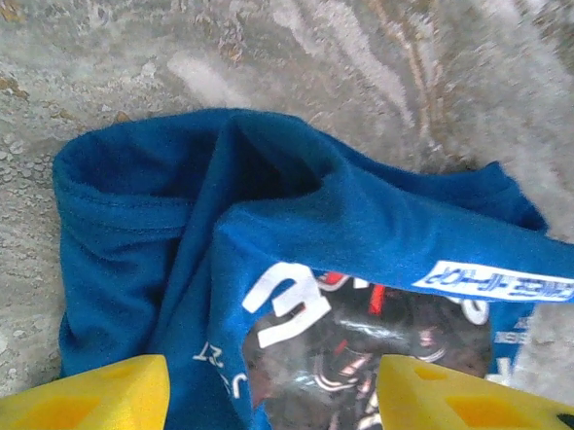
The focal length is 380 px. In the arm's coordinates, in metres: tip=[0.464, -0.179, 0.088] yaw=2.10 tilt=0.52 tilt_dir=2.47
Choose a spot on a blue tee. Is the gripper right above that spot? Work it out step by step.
Blue tee: at (369, 228)
Spot straight below the gripper: (228, 324)
Offset right in the picture ≈ 0.031 m
Offset up in the picture ≈ 0.033 m
Picture right, in the arm's axes = (cos(yaw), sin(yaw)) = (cos(2.10), sin(2.10)) = (-0.505, 0.863)
Picture up, in the arm's axes = (-sin(yaw), cos(yaw)) = (-0.863, -0.505)
Move = offset right × picture right + offset up × picture up = 0.031 × (-0.505, 0.863) + 0.033 × (-0.863, -0.505) = (-0.044, 0.010) m
Target = tip + move = (0.464, -0.179) + (-0.044, 0.010) = (0.420, -0.169) m
Distance to move = √((-0.044)² + 0.010²) = 0.045 m
Lined up (within 0.02 m)? 0.045 ≥ 0.02, so no
